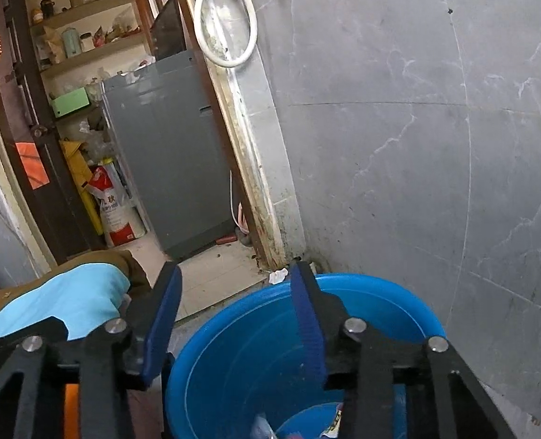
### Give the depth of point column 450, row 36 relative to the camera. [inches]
I'd say 11.6in.

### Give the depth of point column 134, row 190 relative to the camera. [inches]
I'd say 44.3in.

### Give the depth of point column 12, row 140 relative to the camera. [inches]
I'd say 23.3in.

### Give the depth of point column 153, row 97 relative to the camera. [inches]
I'd say 38.9in.

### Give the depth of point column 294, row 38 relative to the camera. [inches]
I'd say 23.5in.

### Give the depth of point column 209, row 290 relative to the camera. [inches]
I'd say 41.9in.

